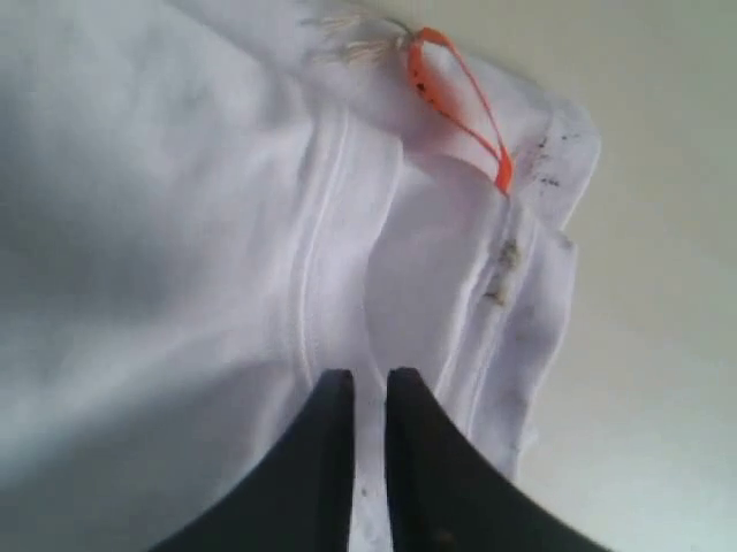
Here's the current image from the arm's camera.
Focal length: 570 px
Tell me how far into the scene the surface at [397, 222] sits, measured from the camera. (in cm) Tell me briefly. 18.3 cm.
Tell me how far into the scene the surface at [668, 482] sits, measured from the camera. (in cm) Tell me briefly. 22.4 cm.
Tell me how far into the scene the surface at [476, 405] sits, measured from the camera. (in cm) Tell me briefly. 19.2 cm.
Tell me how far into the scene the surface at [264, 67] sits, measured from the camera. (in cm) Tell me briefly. 16.2 cm.
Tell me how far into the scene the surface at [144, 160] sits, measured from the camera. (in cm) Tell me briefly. 14.7 cm.
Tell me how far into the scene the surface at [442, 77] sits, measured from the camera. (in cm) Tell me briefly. 18.5 cm.
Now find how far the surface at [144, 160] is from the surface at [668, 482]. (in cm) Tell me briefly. That's roughly 22.3 cm.
